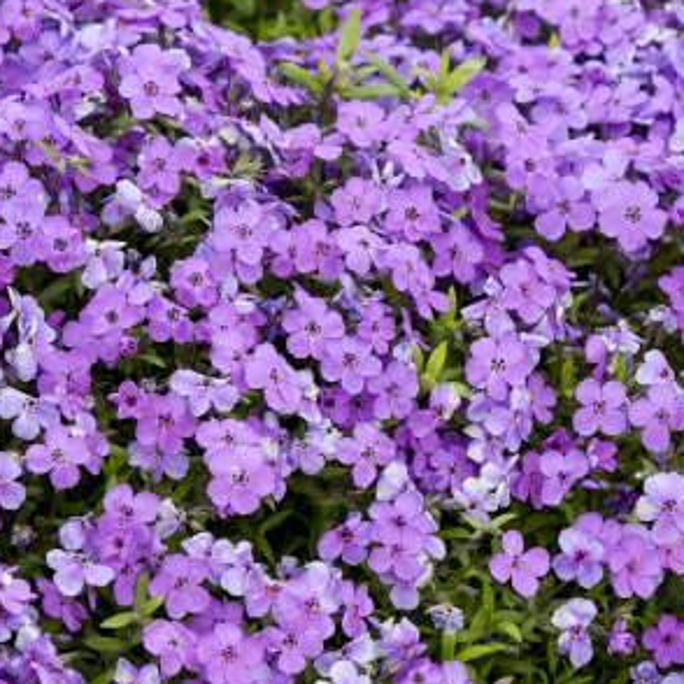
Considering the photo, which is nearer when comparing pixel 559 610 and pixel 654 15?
pixel 559 610

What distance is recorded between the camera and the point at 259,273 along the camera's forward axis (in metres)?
2.35

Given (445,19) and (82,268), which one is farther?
(445,19)

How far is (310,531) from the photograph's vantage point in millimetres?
2401

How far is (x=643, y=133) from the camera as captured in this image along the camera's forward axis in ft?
9.03

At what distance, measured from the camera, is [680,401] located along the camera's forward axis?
7.87 ft

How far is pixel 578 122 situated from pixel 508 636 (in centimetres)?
70

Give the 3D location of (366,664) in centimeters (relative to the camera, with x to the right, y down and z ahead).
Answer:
(3, 36, 224)

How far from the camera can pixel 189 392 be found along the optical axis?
2247mm

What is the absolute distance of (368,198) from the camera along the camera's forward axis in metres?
2.42

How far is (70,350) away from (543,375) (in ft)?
1.98

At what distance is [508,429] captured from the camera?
7.86ft

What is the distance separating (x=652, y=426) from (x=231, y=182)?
59cm

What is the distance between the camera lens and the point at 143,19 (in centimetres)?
256

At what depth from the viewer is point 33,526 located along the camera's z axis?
233 centimetres

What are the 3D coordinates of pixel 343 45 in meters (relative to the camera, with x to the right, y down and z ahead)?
(0.00, -0.40, 2.69)

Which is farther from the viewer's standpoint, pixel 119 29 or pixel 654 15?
pixel 654 15

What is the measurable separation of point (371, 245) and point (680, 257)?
0.52 m

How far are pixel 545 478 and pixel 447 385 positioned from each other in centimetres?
16

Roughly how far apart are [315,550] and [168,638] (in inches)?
11.2

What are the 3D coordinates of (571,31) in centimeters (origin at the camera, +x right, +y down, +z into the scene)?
(33, -45, 288)
